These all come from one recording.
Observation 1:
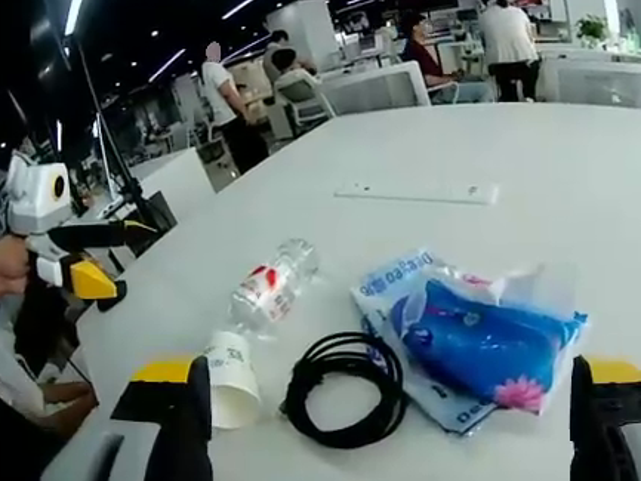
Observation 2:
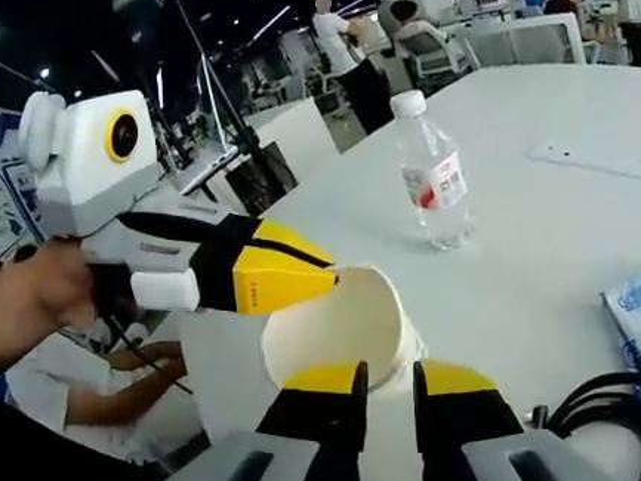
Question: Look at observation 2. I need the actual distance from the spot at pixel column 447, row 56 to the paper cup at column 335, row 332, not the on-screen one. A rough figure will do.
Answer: Roughly 304 centimeters.

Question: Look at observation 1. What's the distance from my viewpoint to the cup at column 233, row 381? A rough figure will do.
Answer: Somewhere near 26 centimeters.

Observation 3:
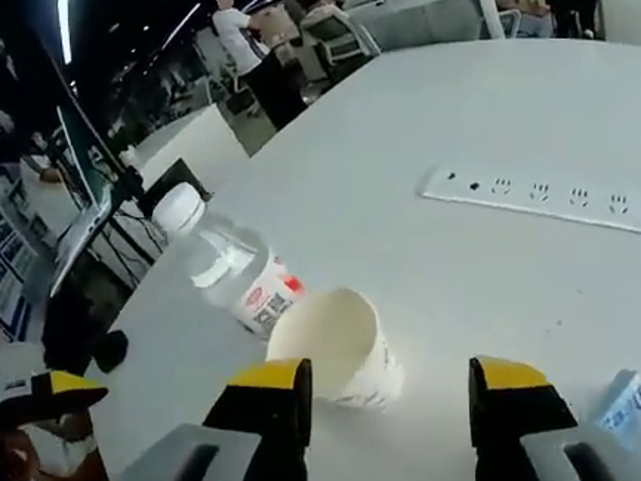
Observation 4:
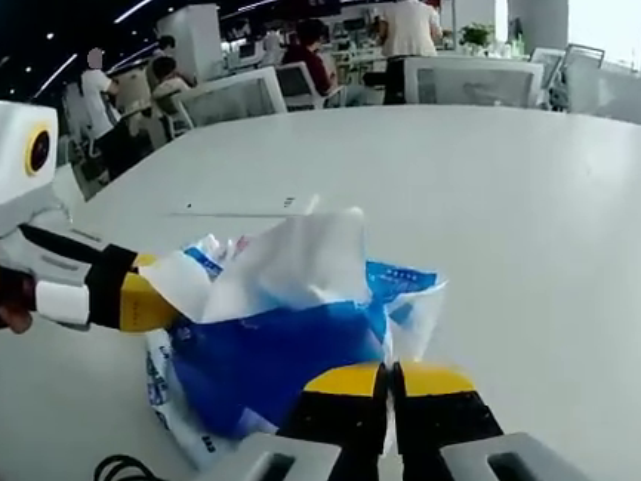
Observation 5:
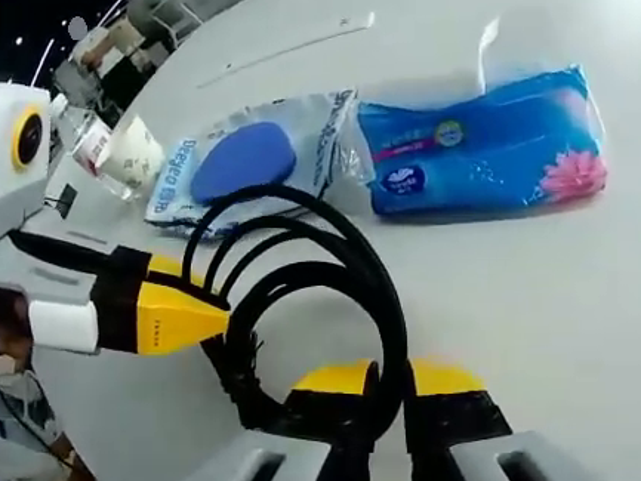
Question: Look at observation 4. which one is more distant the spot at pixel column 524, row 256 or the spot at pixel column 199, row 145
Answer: The farther one is the spot at pixel column 199, row 145.

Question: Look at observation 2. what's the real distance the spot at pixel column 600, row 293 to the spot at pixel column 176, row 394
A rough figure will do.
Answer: About 89 centimeters, straight-line.

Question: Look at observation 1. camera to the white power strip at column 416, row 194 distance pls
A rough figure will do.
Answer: Looks like 52 centimeters.

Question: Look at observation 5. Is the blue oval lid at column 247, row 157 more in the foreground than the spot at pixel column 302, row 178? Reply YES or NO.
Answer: NO

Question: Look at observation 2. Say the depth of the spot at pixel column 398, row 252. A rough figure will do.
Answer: That's 39 centimeters.

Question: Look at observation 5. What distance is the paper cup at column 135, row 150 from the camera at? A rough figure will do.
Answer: The depth is 29 centimeters.

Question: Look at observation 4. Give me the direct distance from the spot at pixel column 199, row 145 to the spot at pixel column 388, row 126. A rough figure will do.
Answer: approx 57 centimeters

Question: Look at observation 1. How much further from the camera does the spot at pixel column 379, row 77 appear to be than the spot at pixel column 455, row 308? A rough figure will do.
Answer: Just about 86 centimeters.

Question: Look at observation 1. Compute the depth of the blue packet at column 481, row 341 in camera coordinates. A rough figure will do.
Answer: Maybe 21 centimeters.

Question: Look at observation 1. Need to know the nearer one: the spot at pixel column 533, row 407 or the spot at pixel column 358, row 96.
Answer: The nearer one is the spot at pixel column 533, row 407.

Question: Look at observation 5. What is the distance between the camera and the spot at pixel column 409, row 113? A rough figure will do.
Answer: Estimated at 16 centimeters.

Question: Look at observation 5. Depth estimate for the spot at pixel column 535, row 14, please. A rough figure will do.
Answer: Estimated at 22 centimeters.

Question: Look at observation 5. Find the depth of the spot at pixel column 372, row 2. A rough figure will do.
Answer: Around 37 centimeters.

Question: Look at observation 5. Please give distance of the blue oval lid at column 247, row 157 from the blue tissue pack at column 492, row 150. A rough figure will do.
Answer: About 20 centimeters, straight-line.

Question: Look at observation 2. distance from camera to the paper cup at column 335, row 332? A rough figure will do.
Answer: About 15 centimeters.

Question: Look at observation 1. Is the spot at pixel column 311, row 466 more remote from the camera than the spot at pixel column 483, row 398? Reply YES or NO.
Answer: YES

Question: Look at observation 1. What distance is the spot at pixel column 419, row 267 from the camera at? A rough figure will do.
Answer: Looks like 35 centimeters.

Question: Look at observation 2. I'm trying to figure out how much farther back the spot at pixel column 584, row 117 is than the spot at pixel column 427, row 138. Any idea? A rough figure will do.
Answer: Close to 11 centimeters.

